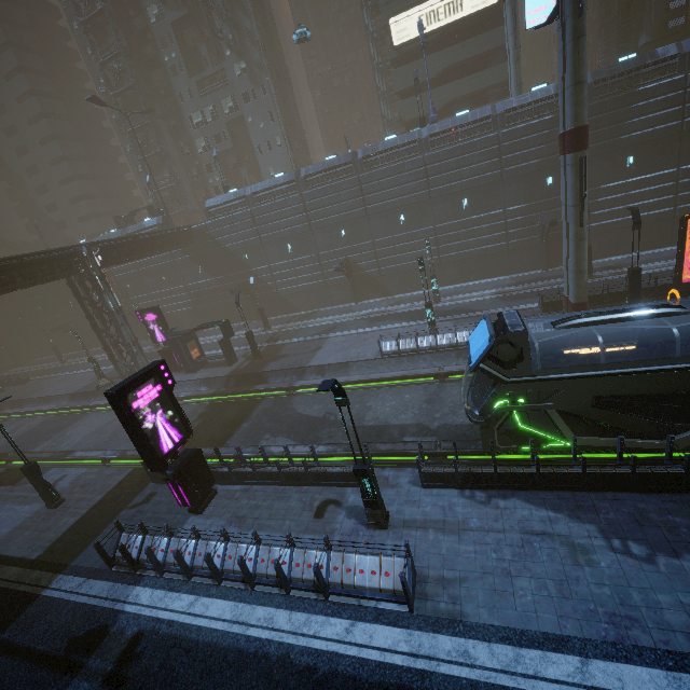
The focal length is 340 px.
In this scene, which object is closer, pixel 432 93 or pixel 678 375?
pixel 678 375

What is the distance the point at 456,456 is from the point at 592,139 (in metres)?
28.7

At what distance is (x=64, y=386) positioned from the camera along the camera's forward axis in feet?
119

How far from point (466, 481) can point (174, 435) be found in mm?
10736

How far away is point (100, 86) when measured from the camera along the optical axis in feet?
161

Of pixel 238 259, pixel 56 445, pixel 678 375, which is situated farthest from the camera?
pixel 238 259

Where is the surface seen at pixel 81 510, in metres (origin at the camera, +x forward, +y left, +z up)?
(15.92, 12.17, -7.64)

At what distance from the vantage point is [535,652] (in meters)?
7.32

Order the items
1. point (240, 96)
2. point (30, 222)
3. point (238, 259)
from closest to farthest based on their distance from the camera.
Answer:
point (238, 259), point (240, 96), point (30, 222)

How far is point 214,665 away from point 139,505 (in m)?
8.78

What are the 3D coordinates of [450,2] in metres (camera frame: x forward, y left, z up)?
(33.47, -10.20, 33.21)

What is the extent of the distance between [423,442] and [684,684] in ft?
29.9

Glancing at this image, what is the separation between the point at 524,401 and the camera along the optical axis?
1119cm

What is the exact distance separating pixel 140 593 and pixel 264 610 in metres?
4.63

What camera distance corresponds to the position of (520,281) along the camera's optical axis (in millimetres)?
29719

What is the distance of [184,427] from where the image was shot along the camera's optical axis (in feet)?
44.8

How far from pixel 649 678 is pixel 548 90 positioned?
34.3 meters

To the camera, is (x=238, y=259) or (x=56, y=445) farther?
(x=238, y=259)

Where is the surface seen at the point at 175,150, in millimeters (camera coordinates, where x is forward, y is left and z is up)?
(49844, 24532, 28115)

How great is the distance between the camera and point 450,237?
32.1 metres

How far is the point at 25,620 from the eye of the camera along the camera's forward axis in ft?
37.0

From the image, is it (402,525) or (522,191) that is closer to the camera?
(402,525)

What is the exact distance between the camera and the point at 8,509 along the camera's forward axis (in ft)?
57.6
